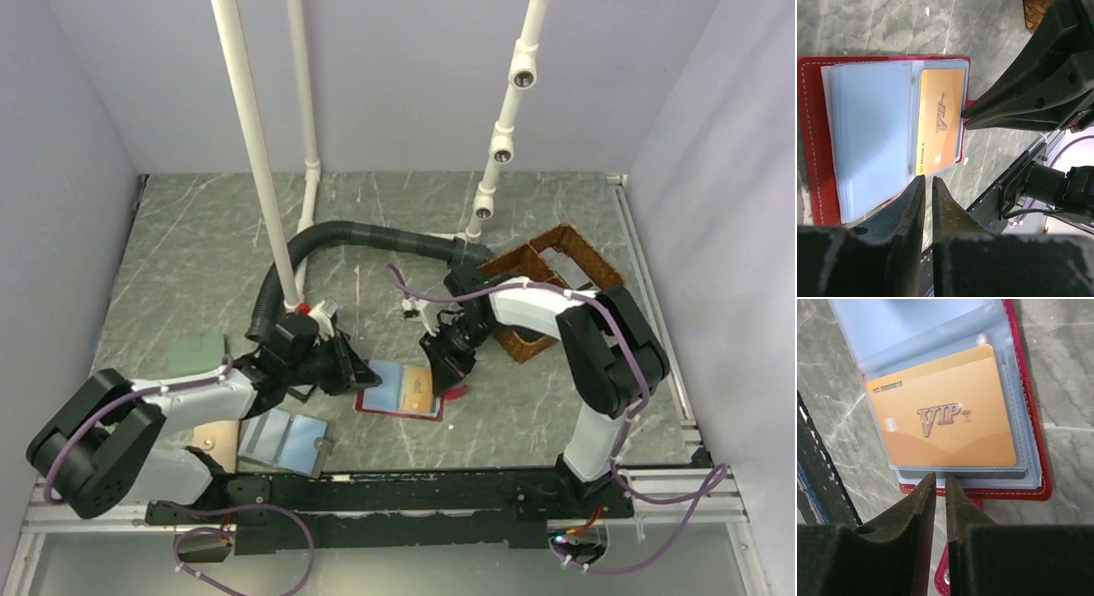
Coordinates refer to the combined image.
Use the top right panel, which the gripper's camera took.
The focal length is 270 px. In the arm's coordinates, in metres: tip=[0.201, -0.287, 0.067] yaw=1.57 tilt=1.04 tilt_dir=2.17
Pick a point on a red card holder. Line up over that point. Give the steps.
Red card holder: pixel (811, 123)
Spot straight below the gripper: (875, 161)
Error right in the picture ≈ -0.033 m
Error up in the picture ≈ 0.031 m
Picture right, in the arm's axes = (cos(yaw), sin(yaw)) = (cos(1.57), sin(1.57)) = (0.001, 1.000)
Picture up, in the arm's axes = (-sin(yaw), cos(yaw)) = (-1.000, 0.001)
Move = error right × picture right + error up × picture up = -0.033 × (0.001, 1.000) + 0.031 × (-1.000, 0.001) = (-0.031, -0.033) m
Target = tip + move = (0.201, -0.287) + (-0.031, -0.033) = (0.170, -0.320) m
Distance to move = √((-0.031)² + (-0.033)²) = 0.045 m
Already lined up (within 0.02 m)? 0.045 ≥ 0.02, so no
